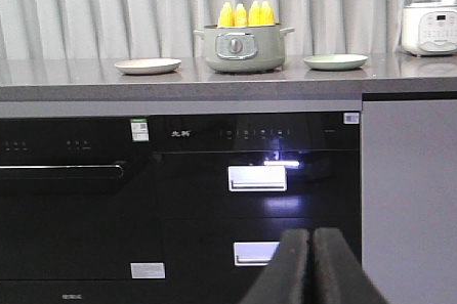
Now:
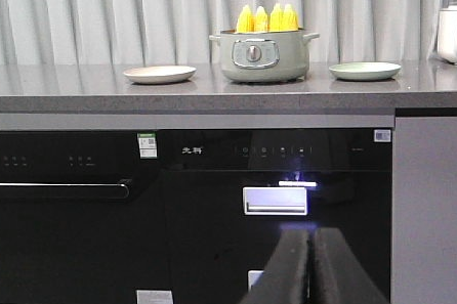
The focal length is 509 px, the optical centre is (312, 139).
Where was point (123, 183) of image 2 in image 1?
[118, 164]
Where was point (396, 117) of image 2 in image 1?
[363, 101]
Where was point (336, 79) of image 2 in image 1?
[310, 69]
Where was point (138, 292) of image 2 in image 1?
[133, 265]
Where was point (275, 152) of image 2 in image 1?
[256, 134]
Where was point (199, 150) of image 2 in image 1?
[187, 134]
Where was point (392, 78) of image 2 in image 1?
[360, 68]
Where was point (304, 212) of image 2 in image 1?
[283, 188]
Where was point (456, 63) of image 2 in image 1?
[418, 55]
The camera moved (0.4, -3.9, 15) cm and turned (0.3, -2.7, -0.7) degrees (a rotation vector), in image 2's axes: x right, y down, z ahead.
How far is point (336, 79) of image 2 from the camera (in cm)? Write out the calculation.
Same point in image 1: (310, 69)
Lens distortion: small
Without the rotation = (310, 69) rotated by (-0.3, 2.7, 0.7) degrees = (335, 72)
Disparity in y = 72 - 79 = -7 px, too small to triangulate
Estimated depth ≈ 137.6 cm
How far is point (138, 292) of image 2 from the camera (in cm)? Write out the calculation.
Same point in image 1: (133, 265)
Lens distortion: small
Without the rotation = (133, 265) rotated by (-0.3, 2.7, 0.7) degrees = (158, 264)
Disparity in y = 264 - 292 = -28 px
Pixels from centre = 264 - 139 = 125 px
Depth = (focal length × move down - pixels from centre × move ahead) / disparity = (509 × (-3.9) - 125 × 15) / (-28) = (-1985.1 - 1875) / (-28) = -3860.1 / (-28) = 137.9 cm
